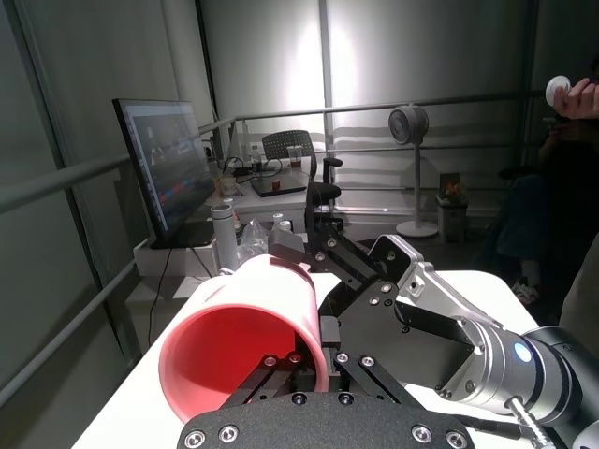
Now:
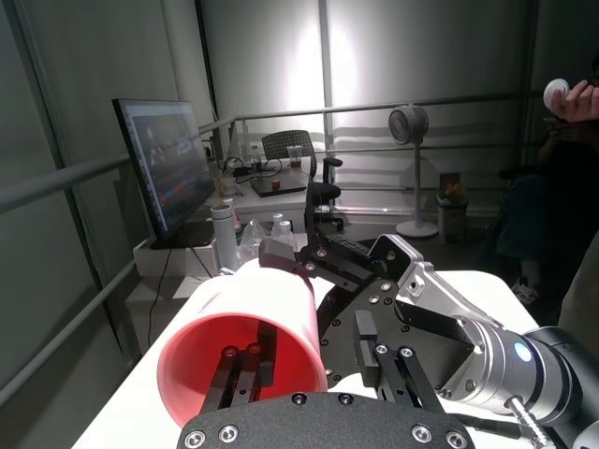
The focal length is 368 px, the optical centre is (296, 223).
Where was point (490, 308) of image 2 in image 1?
[490, 308]
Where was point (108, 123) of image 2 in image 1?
[108, 123]
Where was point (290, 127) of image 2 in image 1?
[290, 127]
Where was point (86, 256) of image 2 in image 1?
[86, 256]
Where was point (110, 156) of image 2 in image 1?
[111, 156]
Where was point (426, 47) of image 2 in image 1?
[426, 47]
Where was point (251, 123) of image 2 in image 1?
[251, 123]
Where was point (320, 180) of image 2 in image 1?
[320, 180]
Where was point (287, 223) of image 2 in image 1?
[287, 223]
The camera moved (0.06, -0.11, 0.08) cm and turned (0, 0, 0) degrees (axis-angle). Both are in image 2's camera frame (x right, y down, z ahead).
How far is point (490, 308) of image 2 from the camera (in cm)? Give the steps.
Match in image 1: (490, 308)
Lens distortion: small
Without the rotation = (490, 308) rotated by (0, 0, 0) degrees = (490, 308)
Shift in x = 490 − 490 = 0 px, too small to triangulate
Estimated depth ≈ 60.3 cm
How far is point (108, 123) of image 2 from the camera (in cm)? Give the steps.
Match in image 1: (108, 123)
Lens distortion: small
Without the rotation = (108, 123) rotated by (0, 0, 0) degrees = (108, 123)
Shift in x = 108 − 108 = 0 px, too small to triangulate
Estimated depth ≈ 155.8 cm
